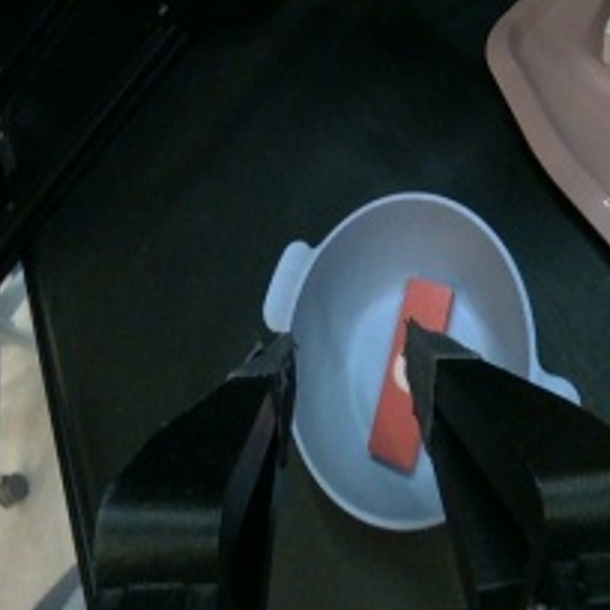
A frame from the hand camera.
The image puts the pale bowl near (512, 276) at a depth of 20.1 cm.
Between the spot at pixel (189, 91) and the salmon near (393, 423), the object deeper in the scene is the spot at pixel (189, 91).
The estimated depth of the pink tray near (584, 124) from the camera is 25.0 cm.
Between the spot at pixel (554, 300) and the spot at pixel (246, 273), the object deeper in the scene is the spot at pixel (246, 273).
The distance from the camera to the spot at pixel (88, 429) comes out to 36.6 cm.
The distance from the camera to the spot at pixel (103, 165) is 44.6 cm.
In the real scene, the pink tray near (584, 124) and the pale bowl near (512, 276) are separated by 10.4 cm, point to point.
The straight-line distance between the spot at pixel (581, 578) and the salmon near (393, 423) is 18.0 cm.
